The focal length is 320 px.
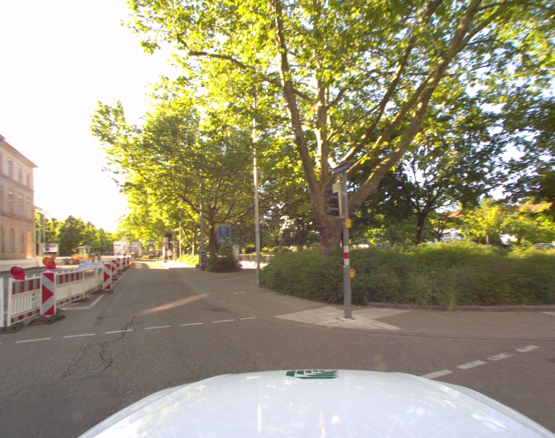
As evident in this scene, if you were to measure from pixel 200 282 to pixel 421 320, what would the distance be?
12.8 m

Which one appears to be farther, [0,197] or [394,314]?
[0,197]

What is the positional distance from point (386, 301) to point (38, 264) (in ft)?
166

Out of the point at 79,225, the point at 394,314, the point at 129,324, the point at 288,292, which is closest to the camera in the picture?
the point at 394,314

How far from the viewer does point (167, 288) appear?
1469 centimetres

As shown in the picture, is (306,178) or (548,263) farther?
(306,178)

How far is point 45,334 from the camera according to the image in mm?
6871

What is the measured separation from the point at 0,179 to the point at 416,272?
44.1 meters

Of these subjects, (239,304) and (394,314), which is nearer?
(394,314)

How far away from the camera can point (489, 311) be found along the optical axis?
6667 mm

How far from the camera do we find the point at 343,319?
6.87 meters

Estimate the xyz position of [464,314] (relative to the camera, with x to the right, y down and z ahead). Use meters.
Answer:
(4.23, 2.10, 6.58)

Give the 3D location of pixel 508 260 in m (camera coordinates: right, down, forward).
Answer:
(6.85, 1.20, 8.65)

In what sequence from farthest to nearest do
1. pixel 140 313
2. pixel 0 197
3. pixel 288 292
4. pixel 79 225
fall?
pixel 79 225, pixel 0 197, pixel 288 292, pixel 140 313

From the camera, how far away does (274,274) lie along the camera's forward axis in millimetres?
11559

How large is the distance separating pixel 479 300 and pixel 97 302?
11422mm

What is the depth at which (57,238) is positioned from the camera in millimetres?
66536

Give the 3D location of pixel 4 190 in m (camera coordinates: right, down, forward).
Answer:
(-29.62, -2.81, 38.22)

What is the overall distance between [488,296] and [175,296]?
33.5 ft

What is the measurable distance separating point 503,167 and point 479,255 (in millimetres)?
8068

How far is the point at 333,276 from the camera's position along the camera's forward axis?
8.85 meters

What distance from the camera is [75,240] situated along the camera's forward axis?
67.8m

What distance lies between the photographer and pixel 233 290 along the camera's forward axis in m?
12.9
